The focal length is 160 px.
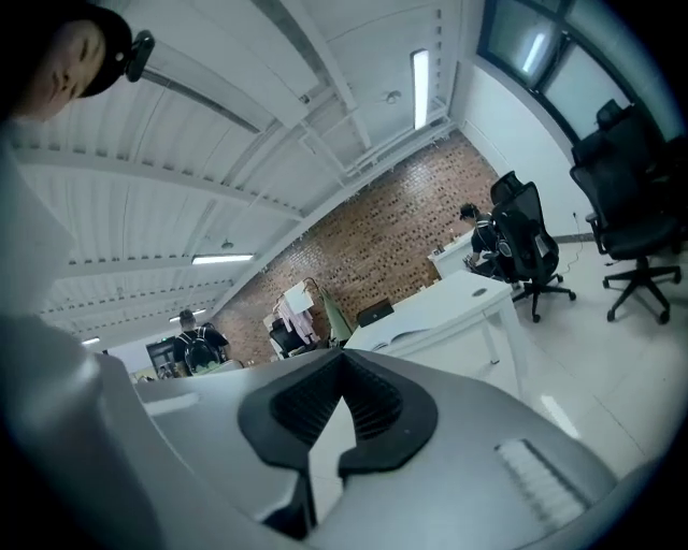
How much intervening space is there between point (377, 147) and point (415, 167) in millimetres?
752

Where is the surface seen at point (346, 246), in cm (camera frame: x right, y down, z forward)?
(3.7, -39.6, 288.6)

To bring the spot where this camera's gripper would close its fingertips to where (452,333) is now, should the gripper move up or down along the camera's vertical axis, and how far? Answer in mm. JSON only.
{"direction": "down", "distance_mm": 186}

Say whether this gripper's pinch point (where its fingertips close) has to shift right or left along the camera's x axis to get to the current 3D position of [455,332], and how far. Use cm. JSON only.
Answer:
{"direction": "right", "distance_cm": 41.3}

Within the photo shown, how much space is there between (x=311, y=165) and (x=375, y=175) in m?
1.104

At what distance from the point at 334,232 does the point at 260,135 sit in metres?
1.918

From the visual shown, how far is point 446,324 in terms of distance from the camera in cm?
50.1

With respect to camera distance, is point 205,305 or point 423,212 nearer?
point 423,212

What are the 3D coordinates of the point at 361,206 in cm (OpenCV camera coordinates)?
(29.9, -108.2, 272.6)

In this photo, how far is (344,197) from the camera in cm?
279.7

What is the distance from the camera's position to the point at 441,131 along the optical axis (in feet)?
6.585

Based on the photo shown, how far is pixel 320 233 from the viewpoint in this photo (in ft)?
9.999

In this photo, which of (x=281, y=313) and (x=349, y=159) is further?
(x=281, y=313)

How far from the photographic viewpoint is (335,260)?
117.40 inches

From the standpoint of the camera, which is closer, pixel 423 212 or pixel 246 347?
pixel 423 212

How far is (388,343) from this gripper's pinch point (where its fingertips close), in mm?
582

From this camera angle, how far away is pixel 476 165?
77.26 inches

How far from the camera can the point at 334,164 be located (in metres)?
2.401

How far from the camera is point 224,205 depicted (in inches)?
75.98

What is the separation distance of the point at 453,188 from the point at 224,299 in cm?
647.2

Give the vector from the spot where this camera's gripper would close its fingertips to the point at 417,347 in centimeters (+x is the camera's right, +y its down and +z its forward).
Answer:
(28.8, 25.1, 45.0)

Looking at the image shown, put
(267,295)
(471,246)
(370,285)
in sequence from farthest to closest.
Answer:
1. (267,295)
2. (370,285)
3. (471,246)

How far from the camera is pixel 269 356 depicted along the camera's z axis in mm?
3987

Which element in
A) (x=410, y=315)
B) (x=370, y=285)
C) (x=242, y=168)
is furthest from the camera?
(x=370, y=285)

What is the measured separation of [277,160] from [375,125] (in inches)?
59.47

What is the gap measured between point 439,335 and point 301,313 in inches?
109.75

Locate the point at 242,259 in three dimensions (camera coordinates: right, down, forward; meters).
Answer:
(-1.868, -0.166, 2.678)
